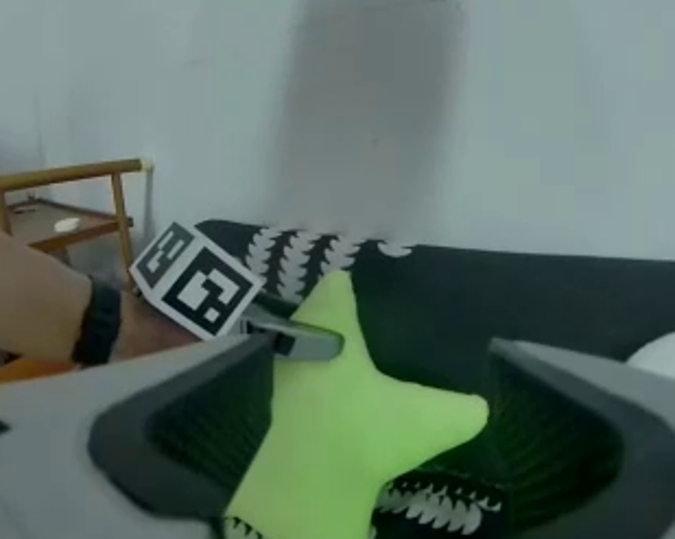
How far away does the spot at pixel x=625, y=123 sit from the point where this was shot (cm)?
Roughly 23.2 cm
How far would I have to move to get from the spot at pixel x=245, y=415 to the spot at pixel x=285, y=406 in a straight line (cm)?
Roughly 25.3 cm
camera to the spot at pixel x=245, y=415 distance pls
Answer in cm.
Roughly 8.9 cm
How far into the scene is the spot at pixel x=208, y=206, counting from the camera (cm)?
Roughly 58.9 cm
If I drew a straight line from the spot at pixel x=560, y=123 to the spot at pixel x=525, y=424, how long would it be (cm)?
Roughly 31.9 cm
From where this photo was taken, how far away is the spot at pixel x=560, y=123 (cm)?
Roughly 26.6 cm
What is the distance between the spot at pixel x=477, y=382 and the spot at pixel x=208, y=206, measured point to point (cm)?
Roughly 51.3 cm
